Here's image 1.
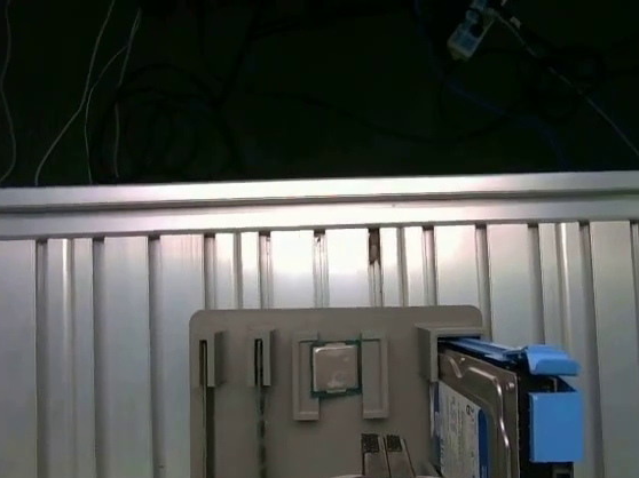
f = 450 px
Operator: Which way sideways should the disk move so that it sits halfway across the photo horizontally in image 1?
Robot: left
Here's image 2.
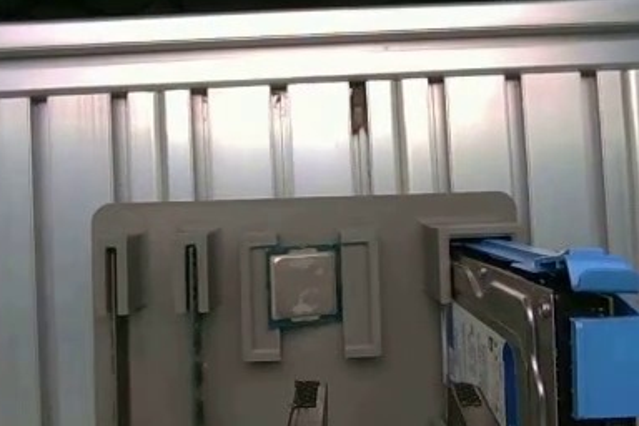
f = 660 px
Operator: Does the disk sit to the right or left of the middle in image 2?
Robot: right
